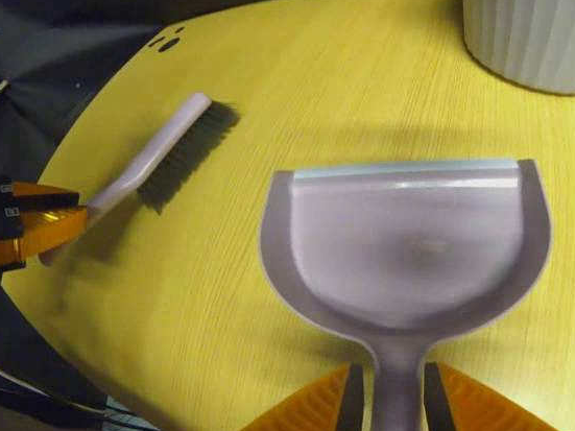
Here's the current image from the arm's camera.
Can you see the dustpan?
yes

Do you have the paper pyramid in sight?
no

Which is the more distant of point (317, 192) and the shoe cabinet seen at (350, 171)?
no shoe cabinet in view

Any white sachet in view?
no

